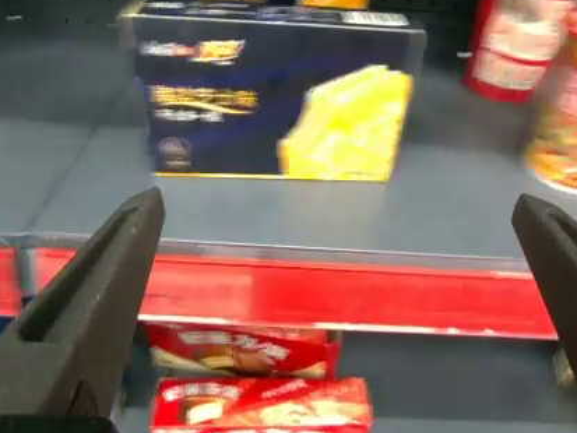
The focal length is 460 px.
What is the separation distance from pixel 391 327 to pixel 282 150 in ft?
0.420

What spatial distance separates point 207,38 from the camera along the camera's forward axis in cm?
24.2

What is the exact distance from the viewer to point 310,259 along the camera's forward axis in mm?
261

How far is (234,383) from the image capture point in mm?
523

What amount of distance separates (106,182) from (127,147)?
0.136 ft

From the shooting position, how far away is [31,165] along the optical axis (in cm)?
30.9

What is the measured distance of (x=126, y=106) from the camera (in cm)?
37.0

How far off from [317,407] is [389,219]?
304 millimetres

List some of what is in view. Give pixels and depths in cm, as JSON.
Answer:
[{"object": "navy box", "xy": [270, 94], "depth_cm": 26.4}]

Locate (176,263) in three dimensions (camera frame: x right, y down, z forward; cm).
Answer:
(-6.2, 2.6, 25.7)

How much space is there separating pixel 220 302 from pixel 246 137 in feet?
0.331

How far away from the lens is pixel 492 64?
0.406 metres

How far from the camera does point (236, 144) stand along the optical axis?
0.937 feet

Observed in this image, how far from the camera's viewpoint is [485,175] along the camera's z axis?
32.9 cm

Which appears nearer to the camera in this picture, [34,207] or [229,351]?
[34,207]

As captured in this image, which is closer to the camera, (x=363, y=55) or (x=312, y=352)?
(x=363, y=55)

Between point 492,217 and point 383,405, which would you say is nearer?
point 492,217

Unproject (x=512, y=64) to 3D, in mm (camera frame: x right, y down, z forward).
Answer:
(199, -135, 396)
